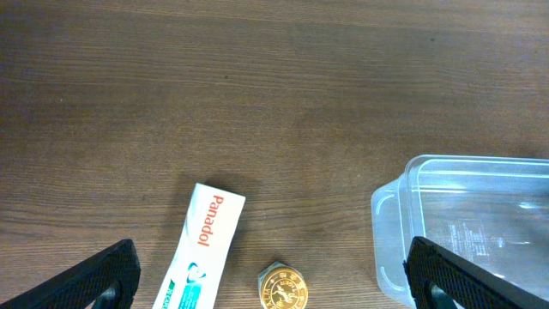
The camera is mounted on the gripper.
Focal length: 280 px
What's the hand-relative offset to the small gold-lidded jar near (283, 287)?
right: 7 mm, down: 126 mm and forward: 87 mm

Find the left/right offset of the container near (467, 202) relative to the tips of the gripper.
right: 225 mm

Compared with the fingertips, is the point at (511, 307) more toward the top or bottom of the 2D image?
bottom

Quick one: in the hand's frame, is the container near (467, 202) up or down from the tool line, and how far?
down: 119 mm

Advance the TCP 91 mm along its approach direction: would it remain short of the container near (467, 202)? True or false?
true

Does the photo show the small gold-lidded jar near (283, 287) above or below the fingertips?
below

